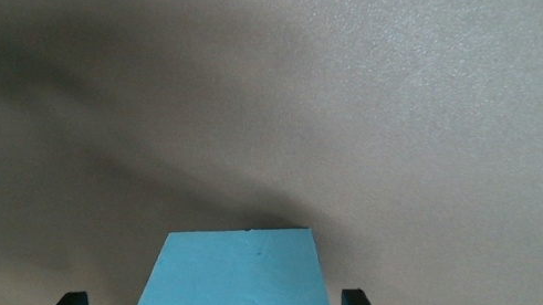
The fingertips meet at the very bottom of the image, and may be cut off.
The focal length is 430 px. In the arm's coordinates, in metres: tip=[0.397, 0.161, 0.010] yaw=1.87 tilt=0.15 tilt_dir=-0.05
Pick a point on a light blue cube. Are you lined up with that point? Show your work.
Light blue cube: at (232, 298)
Going straight down, the gripper lands at: (216, 296)
Offset right in the picture: about 0.008 m
Offset up in the picture: about 0.020 m
Picture right, in the arm's axes = (cos(yaw), sin(yaw)) = (cos(1.87), sin(1.87)) = (-0.295, 0.956)
Picture up, in the arm's axes = (-sin(yaw), cos(yaw)) = (-0.956, -0.295)
Move = offset right * picture right + offset up * picture up = 0.008 * (-0.295, 0.956) + 0.020 * (-0.956, -0.295) = (-0.021, 0.002) m
Goal = tip + move = (0.397, 0.161) + (-0.021, 0.002) = (0.376, 0.163) m
Length of the move = sqrt((-0.021)^2 + 0.002^2) = 0.021 m
Lined up (within 0.02 m)? 0.021 >= 0.02, so no
